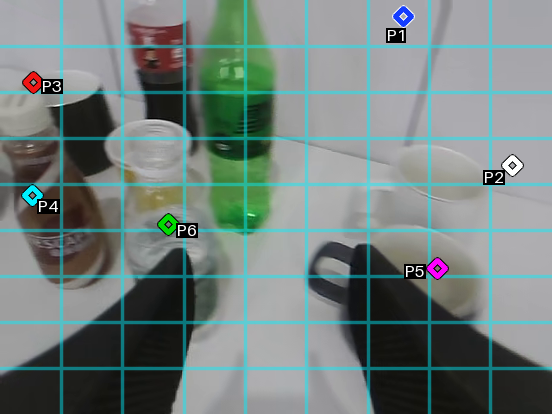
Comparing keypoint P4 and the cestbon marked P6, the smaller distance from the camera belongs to the cestbon marked P6.
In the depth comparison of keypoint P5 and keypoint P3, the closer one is keypoint P5.
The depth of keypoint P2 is 45.4 centimetres.
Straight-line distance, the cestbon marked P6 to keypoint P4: 10.9 centimetres.
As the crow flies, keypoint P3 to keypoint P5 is 42.9 centimetres.
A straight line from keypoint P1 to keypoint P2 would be 19.6 centimetres long.
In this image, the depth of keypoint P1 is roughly 40.5 centimetres.
